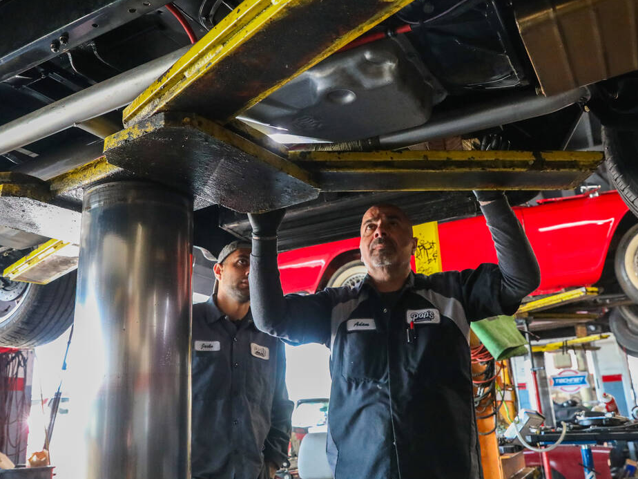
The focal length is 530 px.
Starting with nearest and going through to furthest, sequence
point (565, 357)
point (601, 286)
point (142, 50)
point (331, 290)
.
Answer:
point (142, 50), point (331, 290), point (601, 286), point (565, 357)

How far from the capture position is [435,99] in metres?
1.34

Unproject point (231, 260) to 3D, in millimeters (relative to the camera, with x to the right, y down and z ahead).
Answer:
(-344, 85, 2118)

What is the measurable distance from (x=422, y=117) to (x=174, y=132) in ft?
2.25

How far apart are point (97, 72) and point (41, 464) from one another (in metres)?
4.13

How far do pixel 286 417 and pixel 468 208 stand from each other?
114 cm

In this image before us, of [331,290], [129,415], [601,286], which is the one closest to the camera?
[129,415]

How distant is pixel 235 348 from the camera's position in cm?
202

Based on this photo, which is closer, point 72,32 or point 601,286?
point 72,32

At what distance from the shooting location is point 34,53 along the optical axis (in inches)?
49.5

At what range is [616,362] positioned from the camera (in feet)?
39.8

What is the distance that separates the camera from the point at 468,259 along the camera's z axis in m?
3.45

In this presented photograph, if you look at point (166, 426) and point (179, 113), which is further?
point (166, 426)

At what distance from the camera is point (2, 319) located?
3.05 metres

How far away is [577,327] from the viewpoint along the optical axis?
560 centimetres

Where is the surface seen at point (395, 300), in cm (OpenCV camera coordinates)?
(23, 18, 156)

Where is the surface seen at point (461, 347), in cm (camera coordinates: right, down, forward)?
(40, 30, 147)

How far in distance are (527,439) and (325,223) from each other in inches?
72.7

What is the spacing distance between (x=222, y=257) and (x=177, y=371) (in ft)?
3.76

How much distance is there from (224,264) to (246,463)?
75 cm

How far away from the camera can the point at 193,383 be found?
193 cm

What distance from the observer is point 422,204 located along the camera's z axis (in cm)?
195
